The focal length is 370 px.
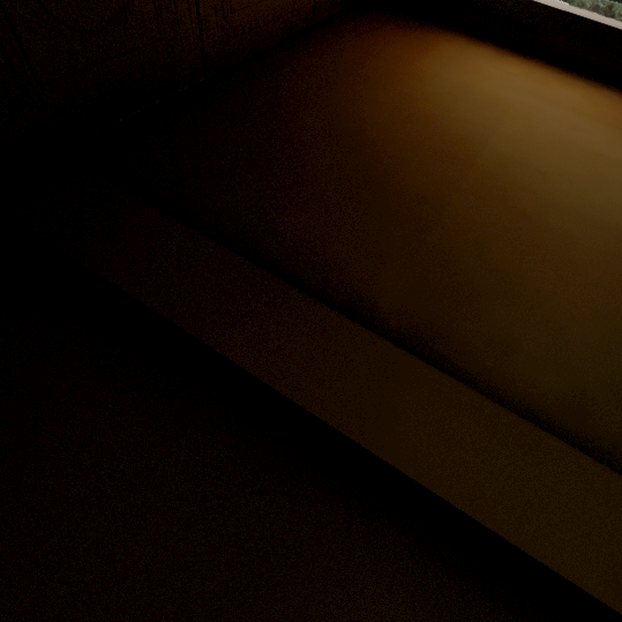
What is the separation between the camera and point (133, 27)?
143 cm

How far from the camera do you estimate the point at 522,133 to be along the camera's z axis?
75.0 inches

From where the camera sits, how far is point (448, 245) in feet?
4.51

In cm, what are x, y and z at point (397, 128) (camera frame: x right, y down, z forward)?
(43, -89, 180)

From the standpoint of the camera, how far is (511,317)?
3.98 ft

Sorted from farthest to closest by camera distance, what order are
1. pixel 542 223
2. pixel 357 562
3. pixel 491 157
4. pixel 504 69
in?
pixel 504 69 > pixel 491 157 > pixel 542 223 > pixel 357 562

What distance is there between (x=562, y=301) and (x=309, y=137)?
1.23 meters

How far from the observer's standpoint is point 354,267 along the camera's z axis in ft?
4.15

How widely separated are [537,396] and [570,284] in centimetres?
52

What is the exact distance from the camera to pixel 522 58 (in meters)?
2.47

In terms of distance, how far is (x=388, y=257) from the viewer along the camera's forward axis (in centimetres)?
131

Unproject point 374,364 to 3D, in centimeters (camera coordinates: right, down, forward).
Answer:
(18, 15, 101)

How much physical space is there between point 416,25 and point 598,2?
18.9 meters

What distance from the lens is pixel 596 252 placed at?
1.44 metres

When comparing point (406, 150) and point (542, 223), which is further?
point (406, 150)

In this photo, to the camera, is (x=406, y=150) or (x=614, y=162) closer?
(x=406, y=150)

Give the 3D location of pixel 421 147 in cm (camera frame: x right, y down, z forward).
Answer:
(53, -77, 173)

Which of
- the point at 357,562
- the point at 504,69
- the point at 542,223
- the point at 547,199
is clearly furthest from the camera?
the point at 504,69

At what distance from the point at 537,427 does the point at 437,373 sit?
282 millimetres

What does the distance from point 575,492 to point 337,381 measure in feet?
2.05

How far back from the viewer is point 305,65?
2065 mm

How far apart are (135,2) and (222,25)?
50 cm

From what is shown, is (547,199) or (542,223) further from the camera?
(547,199)
